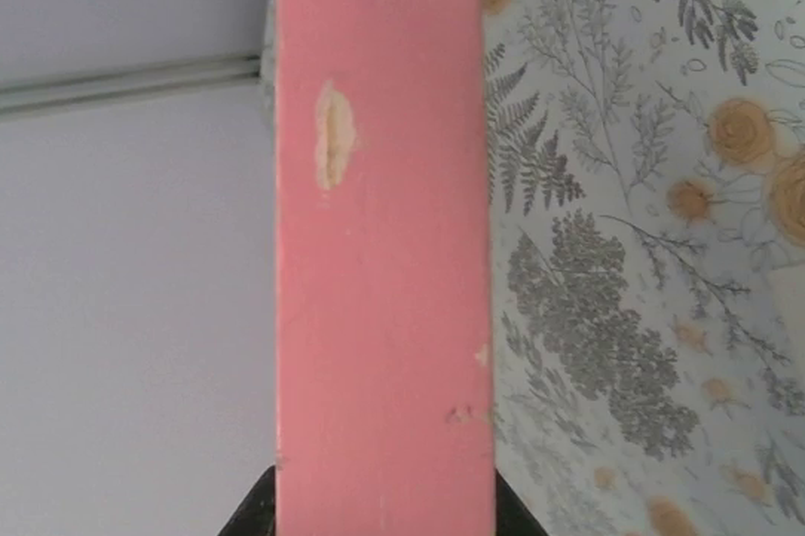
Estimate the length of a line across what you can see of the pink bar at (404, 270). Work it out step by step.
Actual span ≈ 2.1 cm
Edges: (279, 270), (487, 270)
Apparent span = 487 - 279 = 208 px
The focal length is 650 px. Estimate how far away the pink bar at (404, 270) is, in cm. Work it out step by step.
Depth = focal length * actual span / apparent span = 650 * 2.1 / 208 = 6.6 cm
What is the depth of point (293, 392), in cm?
6.6
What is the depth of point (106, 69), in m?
0.73
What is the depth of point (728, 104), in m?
0.26
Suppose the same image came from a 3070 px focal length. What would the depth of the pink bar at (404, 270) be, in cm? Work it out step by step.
Depth = focal length * actual span / apparent span = 3070 * 2.1 / 208 = 31.0 cm
